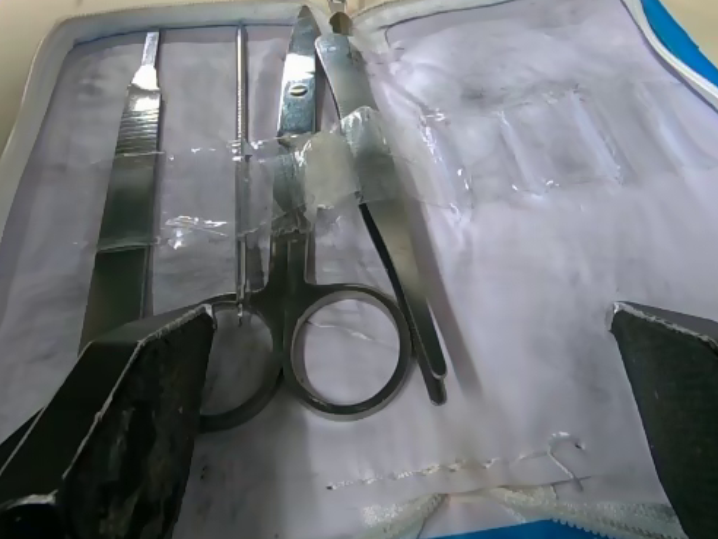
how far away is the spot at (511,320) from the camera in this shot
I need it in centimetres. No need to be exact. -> 10
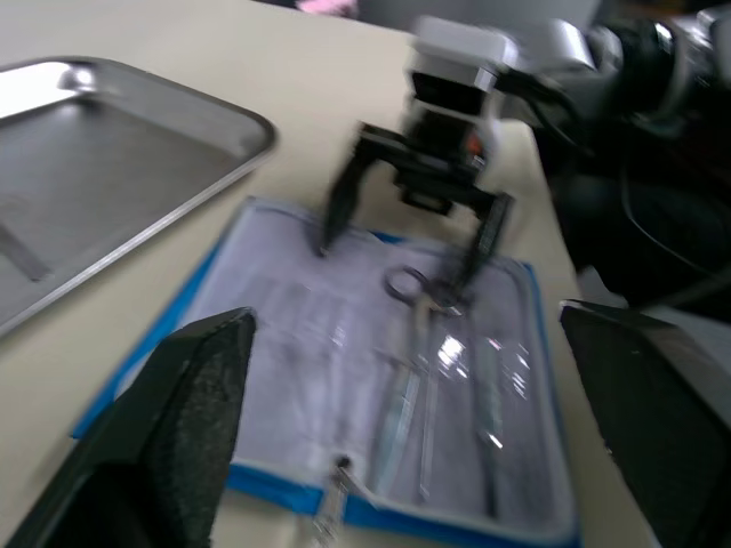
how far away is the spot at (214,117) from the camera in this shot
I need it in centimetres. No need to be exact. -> 35
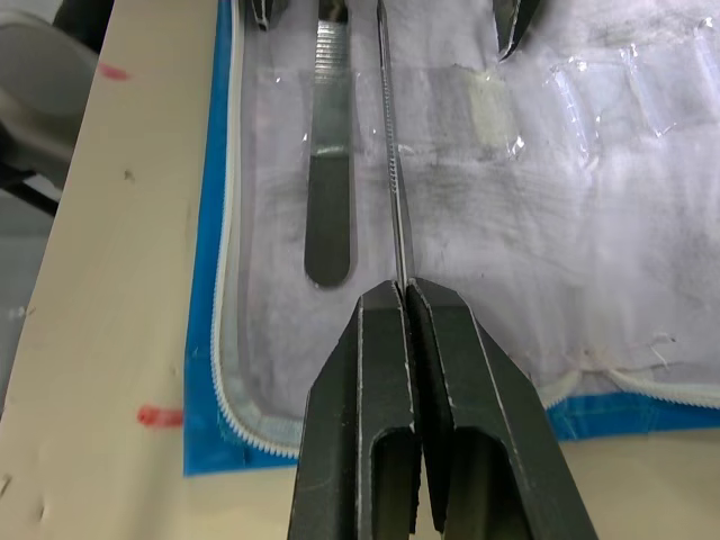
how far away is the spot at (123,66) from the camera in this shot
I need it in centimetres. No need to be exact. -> 13
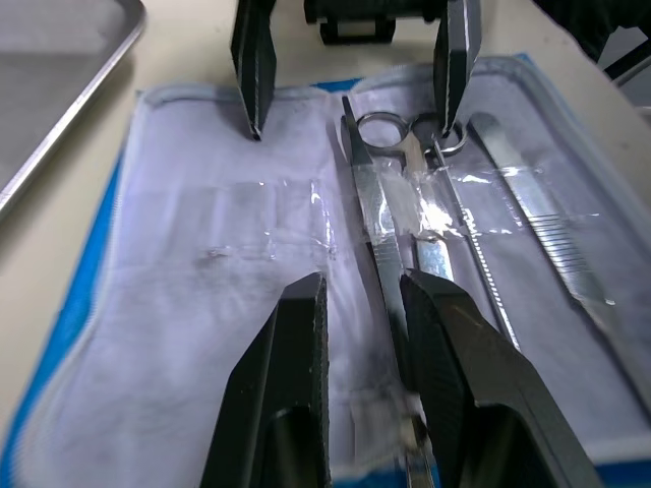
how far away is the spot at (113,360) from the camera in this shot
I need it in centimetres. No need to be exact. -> 10
